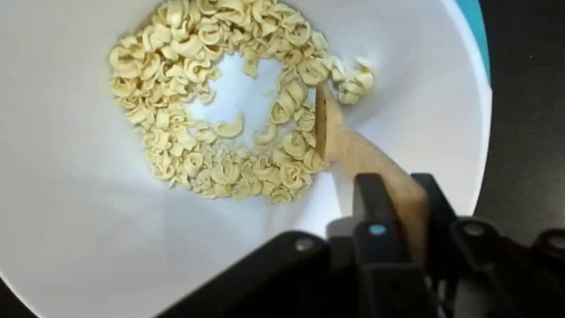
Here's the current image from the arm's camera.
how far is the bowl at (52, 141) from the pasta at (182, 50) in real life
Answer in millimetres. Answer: 112 mm
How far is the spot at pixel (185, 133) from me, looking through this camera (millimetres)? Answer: 427 mm
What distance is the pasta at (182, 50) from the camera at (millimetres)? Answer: 395 mm
